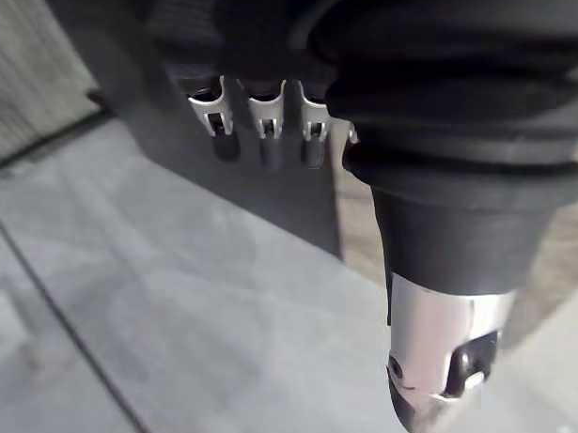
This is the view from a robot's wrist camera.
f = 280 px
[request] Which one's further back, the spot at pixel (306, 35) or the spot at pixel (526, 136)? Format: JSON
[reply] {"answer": "spot at pixel (306, 35)"}
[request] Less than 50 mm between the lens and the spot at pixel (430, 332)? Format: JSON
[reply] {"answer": false}
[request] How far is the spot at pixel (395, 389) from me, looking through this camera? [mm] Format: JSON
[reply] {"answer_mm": 88}
